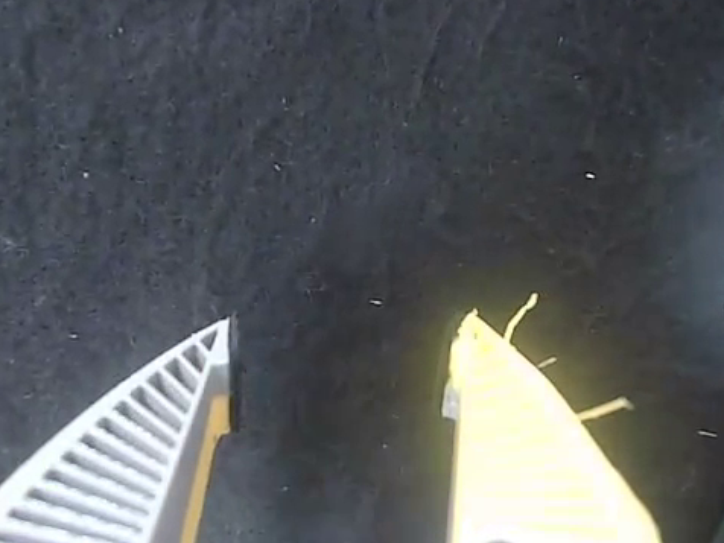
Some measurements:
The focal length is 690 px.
[request] Is the camera more than 22 cm away from point x=475, y=434? Write 1 for yes and 0 for no.
[reply] 0
[request] Which of these two is further from the camera: point x=143, y=470, point x=648, y=122?
[reply] Point x=648, y=122.
[request] quick check: point x=184, y=384 or point x=435, y=449 closer to cam?
[reply] Point x=184, y=384.
[request] What depth would a depth sensor at the camera report for point x=49, y=148 (centimetres)?
[reply] 14.3 cm.
